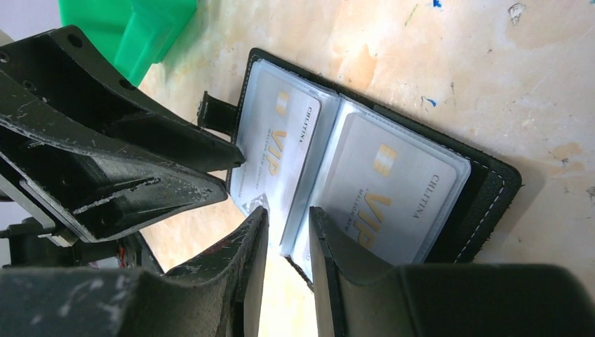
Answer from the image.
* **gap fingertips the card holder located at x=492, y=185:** 3.4 inches.
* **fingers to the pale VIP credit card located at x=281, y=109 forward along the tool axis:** 1.8 inches.
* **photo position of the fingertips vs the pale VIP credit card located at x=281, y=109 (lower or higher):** Lower.
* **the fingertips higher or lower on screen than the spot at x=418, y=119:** Lower.
